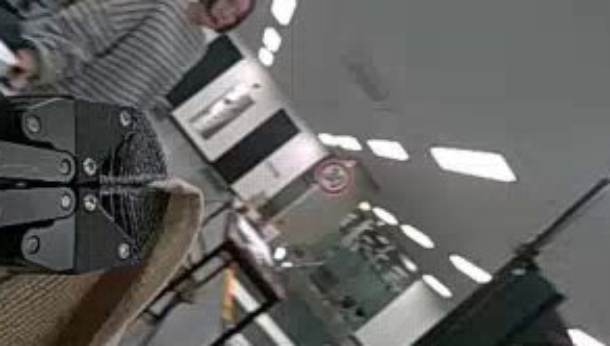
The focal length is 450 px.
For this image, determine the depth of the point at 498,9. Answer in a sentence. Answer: From the lens, the point at 498,9 is about 103.3 inches away.
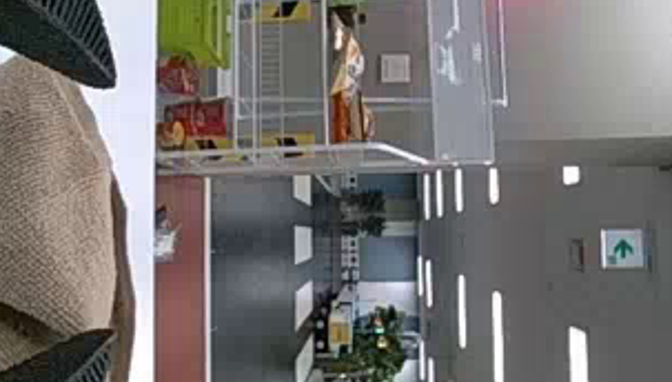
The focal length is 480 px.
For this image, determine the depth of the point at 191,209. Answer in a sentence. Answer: From the lens, the point at 191,209 is about 111.6 inches away.
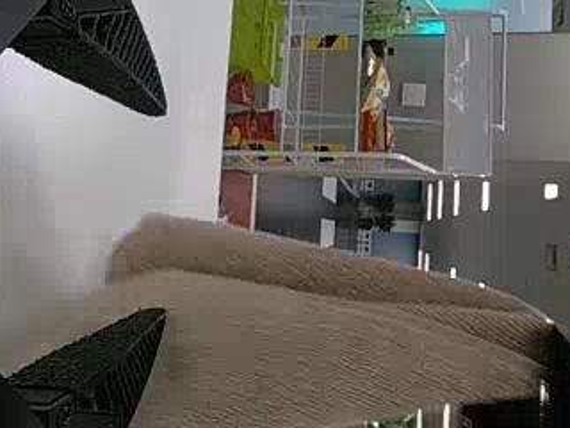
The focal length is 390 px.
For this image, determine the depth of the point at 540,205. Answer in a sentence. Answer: From the lens, the point at 540,205 is about 151.3 inches away.
